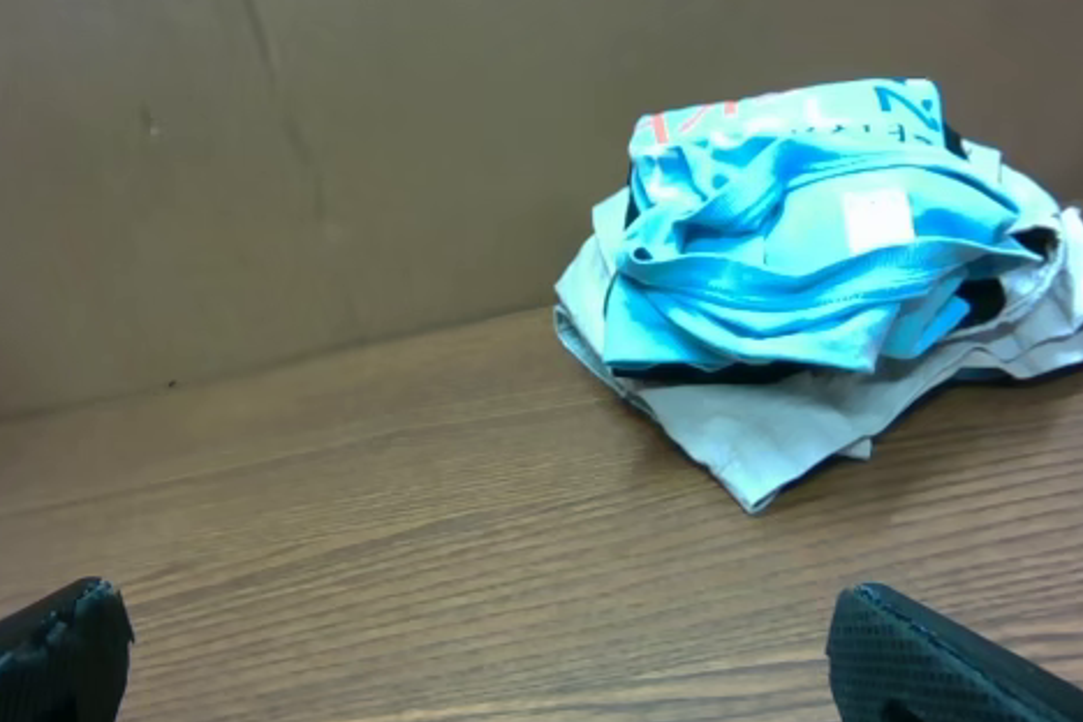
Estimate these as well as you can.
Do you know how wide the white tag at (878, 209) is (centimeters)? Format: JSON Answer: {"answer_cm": 2.7}
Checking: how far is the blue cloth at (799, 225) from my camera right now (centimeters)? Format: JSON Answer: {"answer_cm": 34.1}
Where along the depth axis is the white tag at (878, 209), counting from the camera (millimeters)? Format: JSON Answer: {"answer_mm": 327}
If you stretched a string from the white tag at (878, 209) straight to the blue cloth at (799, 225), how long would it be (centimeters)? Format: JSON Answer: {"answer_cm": 3.2}
